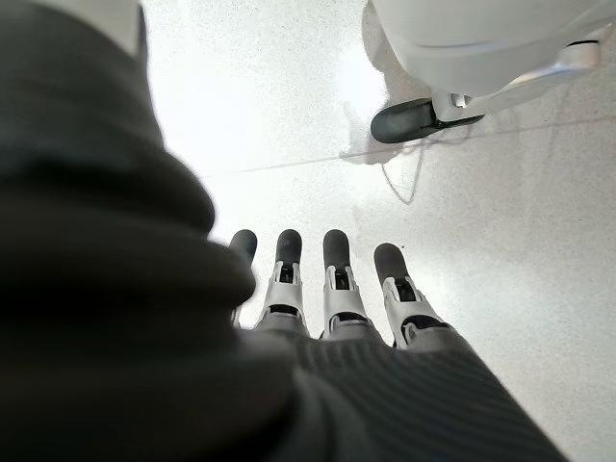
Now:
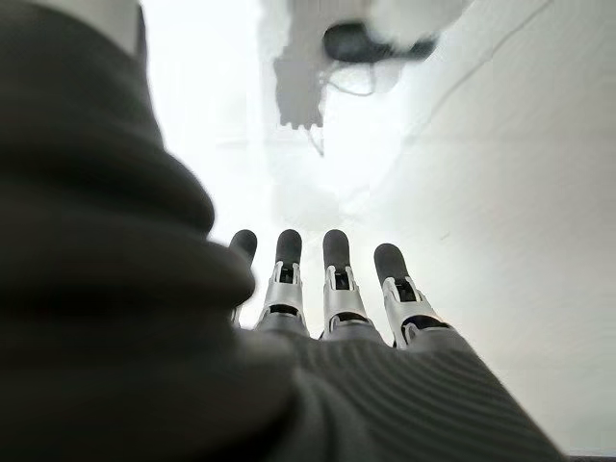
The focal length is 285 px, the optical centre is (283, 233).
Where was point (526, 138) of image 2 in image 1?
[461, 156]
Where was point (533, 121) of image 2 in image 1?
[465, 139]
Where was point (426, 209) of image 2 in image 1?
[373, 235]
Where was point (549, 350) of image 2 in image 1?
[552, 394]
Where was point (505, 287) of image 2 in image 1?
[478, 316]
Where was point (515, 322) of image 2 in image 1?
[500, 359]
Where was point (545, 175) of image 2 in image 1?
[493, 192]
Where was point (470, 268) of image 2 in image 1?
[431, 295]
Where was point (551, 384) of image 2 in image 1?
[564, 437]
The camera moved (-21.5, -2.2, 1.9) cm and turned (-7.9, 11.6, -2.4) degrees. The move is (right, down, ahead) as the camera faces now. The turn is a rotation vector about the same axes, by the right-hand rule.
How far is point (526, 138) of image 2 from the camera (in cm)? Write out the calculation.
Match in image 1: (461, 156)
Lens distortion: small
Without the rotation = (461, 156) rotated by (7.9, -11.6, 2.4) degrees = (398, 128)
Shift in x = 398 - 526 = -128 px
Pixels from centre = 398 - 283 = 115 px
Depth = (focal length * move right - pixels from centre * move ahead) / shift = (285 * (-21.5) - 115 * 1.9) / (-128) = (-6127.5 - 218.5) / (-128) = -6346 / (-128) = 49.6 cm
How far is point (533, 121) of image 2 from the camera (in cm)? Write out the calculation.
Match in image 1: (465, 139)
Lens distortion: small
Without the rotation = (465, 139) rotated by (7.9, -11.6, 2.4) degrees = (403, 112)
Shift in x = 403 - 533 = -130 px
Pixels from centre = 403 - 283 = 120 px
Depth = (focal length * move right - pixels from centre * move ahead) / shift = (285 * (-21.5) - 120 * 1.9) / (-130) = (-6127.5 - 228) / (-130) = -6355.5 / (-130) = 48.9 cm
